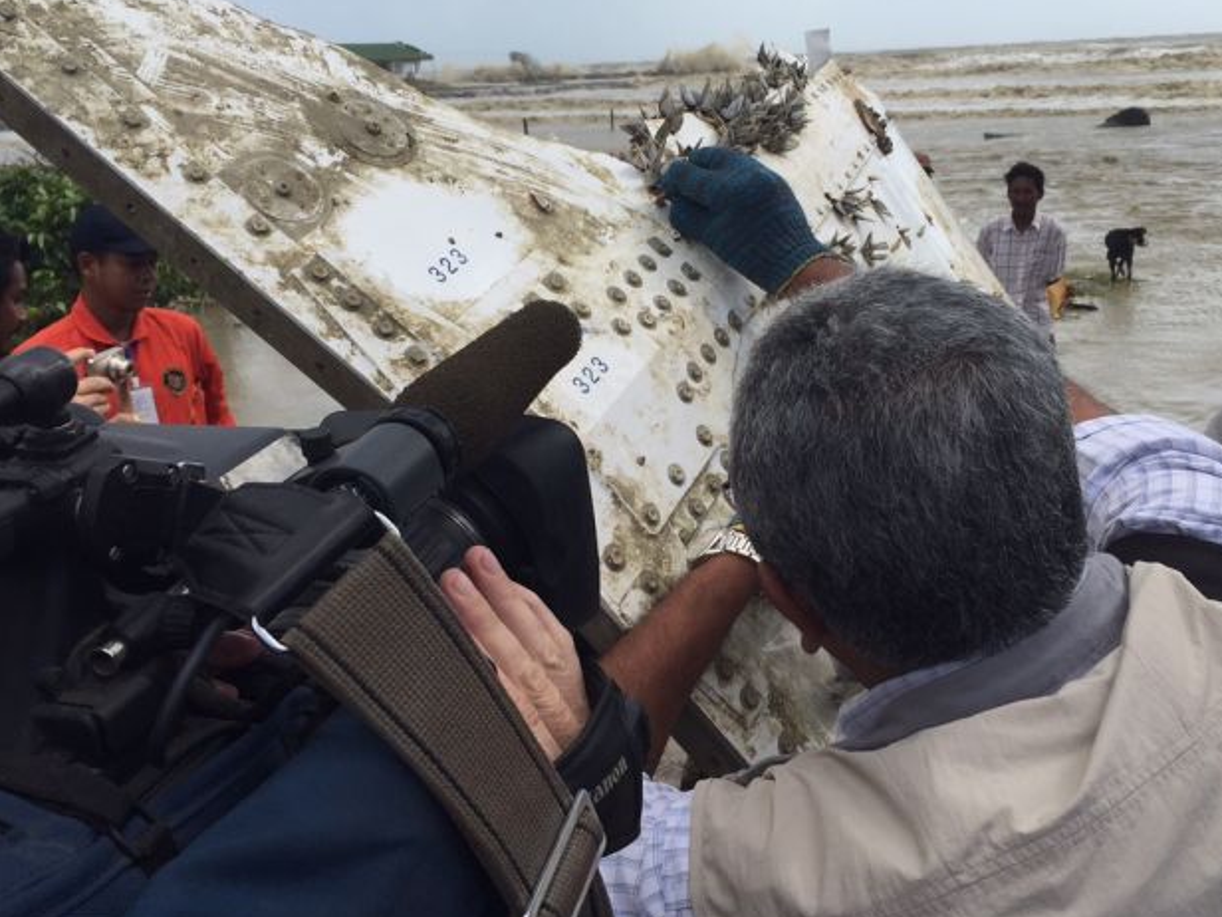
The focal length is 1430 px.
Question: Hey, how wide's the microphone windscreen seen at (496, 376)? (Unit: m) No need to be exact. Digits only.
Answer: 0.05

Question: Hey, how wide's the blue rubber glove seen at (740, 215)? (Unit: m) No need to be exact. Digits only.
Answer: 0.12

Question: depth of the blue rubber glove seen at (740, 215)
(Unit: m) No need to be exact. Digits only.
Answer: 1.66

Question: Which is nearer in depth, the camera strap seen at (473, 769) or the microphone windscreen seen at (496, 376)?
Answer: camera strap

